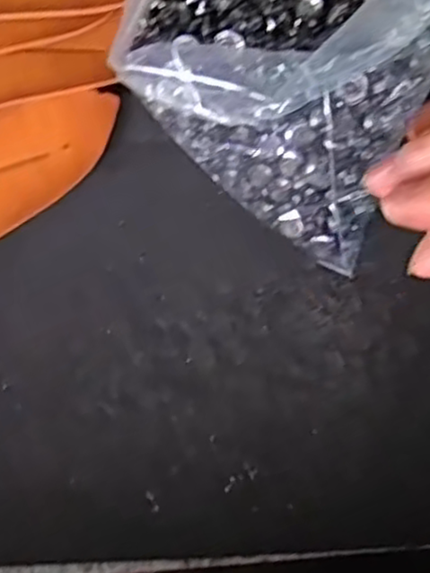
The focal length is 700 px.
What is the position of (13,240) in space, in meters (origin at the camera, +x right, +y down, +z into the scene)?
(-0.091, -0.021, 0.310)

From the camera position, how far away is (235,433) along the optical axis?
12.27 inches

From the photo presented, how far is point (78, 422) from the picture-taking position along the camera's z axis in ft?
0.988

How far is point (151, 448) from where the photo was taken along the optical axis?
30.4 cm

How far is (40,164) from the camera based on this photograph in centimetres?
31.5

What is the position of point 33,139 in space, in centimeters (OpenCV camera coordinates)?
(-8.3, -6.7, 31.5)

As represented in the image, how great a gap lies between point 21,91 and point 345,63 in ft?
0.458

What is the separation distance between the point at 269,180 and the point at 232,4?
0.076 metres

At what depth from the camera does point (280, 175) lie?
309mm

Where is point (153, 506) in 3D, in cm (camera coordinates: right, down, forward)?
(-2.7, 9.4, 29.7)

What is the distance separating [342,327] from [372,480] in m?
0.068

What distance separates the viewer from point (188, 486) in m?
0.302

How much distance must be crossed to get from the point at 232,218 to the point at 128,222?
0.049 meters

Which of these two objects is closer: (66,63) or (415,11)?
(415,11)

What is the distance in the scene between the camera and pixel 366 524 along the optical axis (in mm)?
314

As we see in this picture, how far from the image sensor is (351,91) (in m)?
0.296

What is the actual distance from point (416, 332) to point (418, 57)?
0.119 metres

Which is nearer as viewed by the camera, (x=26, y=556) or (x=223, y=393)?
(x=26, y=556)

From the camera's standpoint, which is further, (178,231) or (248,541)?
(178,231)

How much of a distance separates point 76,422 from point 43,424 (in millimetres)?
15

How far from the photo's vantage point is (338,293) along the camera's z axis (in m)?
0.334
